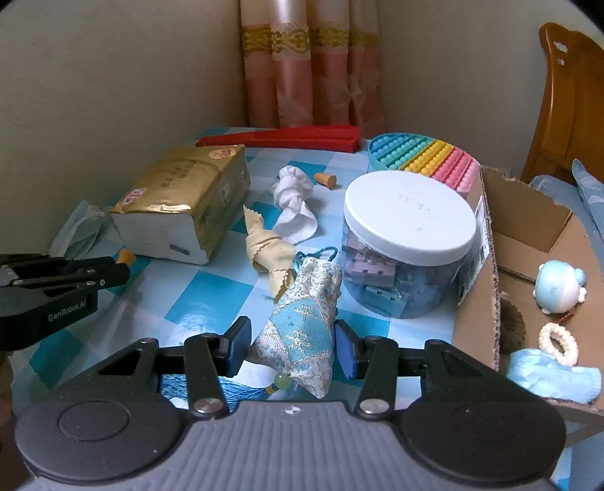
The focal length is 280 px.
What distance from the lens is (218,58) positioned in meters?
0.454

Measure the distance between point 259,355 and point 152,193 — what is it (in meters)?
0.170

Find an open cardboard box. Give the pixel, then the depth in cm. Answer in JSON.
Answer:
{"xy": [529, 272], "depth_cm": 20.7}

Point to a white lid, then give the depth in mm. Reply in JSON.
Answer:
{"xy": [408, 242], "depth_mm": 152}

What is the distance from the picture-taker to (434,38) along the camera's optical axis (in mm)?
665

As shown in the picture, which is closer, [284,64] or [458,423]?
[458,423]

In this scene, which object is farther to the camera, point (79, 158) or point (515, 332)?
point (79, 158)

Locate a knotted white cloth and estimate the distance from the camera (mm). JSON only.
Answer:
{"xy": [295, 204], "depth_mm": 259}

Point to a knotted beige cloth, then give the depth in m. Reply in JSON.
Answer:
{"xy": [268, 249], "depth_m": 0.218}

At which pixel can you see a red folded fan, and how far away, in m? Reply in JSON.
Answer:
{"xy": [287, 136], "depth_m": 0.413}

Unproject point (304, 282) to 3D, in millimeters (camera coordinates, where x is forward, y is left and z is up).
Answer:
(159, -6, -13)

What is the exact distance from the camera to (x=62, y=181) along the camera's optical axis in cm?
24.9

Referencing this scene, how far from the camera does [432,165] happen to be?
0.350 metres

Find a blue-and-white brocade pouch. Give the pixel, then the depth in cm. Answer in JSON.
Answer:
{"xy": [302, 325], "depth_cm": 13.8}

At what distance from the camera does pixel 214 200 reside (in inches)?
9.24

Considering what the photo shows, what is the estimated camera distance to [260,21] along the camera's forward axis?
1.433 feet

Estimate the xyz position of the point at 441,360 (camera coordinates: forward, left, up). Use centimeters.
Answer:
(8.2, -5.0, -3.5)

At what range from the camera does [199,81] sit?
0.436 m

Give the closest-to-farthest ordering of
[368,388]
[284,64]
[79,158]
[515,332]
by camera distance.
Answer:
[368,388] < [515,332] < [79,158] < [284,64]

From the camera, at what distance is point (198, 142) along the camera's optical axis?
43.5cm

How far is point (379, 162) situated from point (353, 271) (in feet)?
0.696

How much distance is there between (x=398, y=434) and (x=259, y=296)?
0.561 ft

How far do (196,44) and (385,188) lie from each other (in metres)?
0.463
